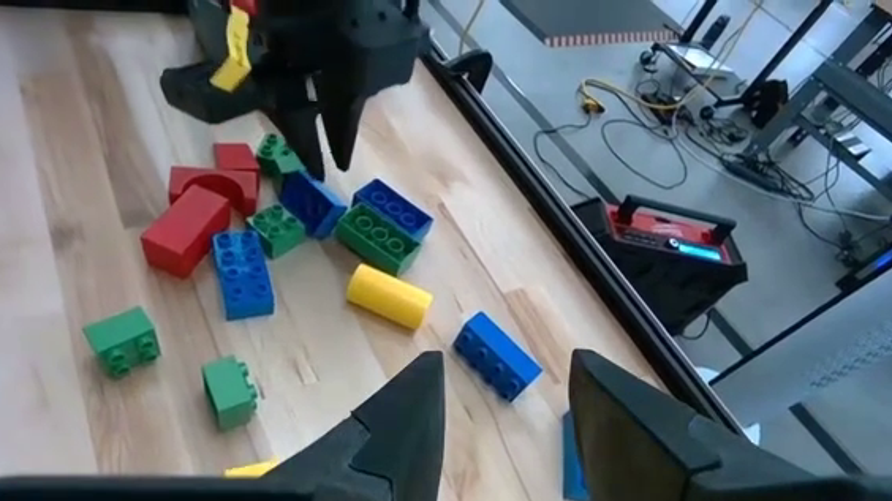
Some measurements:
Operator: Sorting by position in the frame with the highest in the image listed first, which of the yellow cylinder seen at (386, 294) or the blue block seen at (508, 370) comes first?
1) the blue block 2) the yellow cylinder
Robot: 2
Operator: From the camera's view, to sweep the yellow cylinder seen at (386, 294) away from the gripper, do you sweep to the right?
1) yes 2) no
Robot: 2
Operator: Rejecting the object shown lower in the frame, which of the yellow cylinder seen at (386, 294) or the blue block seen at (508, 370) would be chosen?
1) the blue block 2) the yellow cylinder
Robot: 2
